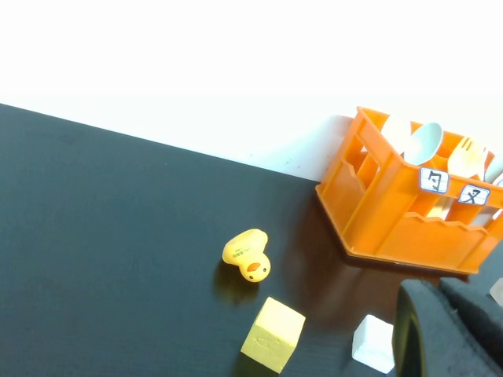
[request] Would 'it's to the right of the yellow cube at column 271, row 341' be a correct hint for locating the fork at column 467, row 160 in this photo?
[reply] yes
[request] Is it correct to say that the yellow cube at column 271, row 341 sits farther from the camera than the fork at column 467, row 160?
[reply] no
[request] If the image were mirrored left-to-right, which side would the yellow cube at column 271, row 341 be on relative to the fork at column 467, row 160, left or right?
[reply] right
[request] If the fork at column 467, row 160 and the yellow cube at column 271, row 341 swapped places, would the fork at column 467, row 160 end up farther from the camera than it is now?
[reply] no
